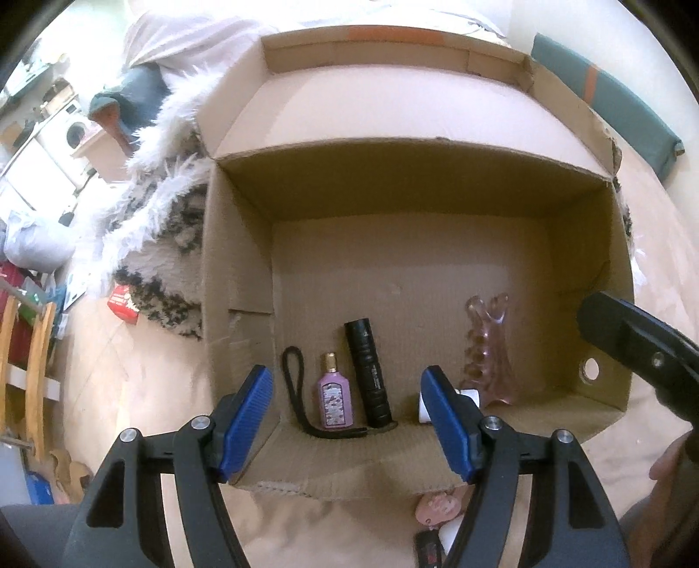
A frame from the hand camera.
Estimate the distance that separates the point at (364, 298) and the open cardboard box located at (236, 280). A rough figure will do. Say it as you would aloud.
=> one hundred two millimetres
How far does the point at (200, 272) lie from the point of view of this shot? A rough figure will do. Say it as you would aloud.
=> one hundred eighty-nine millimetres
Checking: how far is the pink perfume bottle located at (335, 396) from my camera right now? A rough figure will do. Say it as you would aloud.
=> one hundred ninety-five millimetres
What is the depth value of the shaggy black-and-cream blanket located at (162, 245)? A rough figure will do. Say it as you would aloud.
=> one hundred eighty-six millimetres
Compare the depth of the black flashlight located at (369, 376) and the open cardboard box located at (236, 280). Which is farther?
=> the black flashlight
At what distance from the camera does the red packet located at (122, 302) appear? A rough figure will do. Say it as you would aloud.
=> two hundred forty-six millimetres
